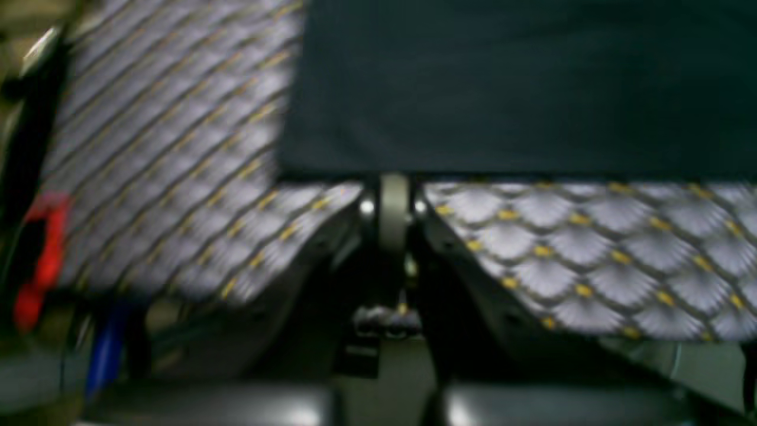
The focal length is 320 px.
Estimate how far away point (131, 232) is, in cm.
23.3
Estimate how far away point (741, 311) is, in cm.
16.1
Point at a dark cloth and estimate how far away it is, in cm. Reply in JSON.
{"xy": [450, 86], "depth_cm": 20.6}
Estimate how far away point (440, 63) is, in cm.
21.1
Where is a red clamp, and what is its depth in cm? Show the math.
Location: (48, 210)
Edges: (33, 326), (48, 195)
Span in the image = sqrt((48 - 33)^2 + (326 - 195)^2) = 132 px
Real span ≈ 10.1 cm
Distance from the camera = focal length * real span / span in the image = 320 * 10.1 / 132 = 24.5 cm
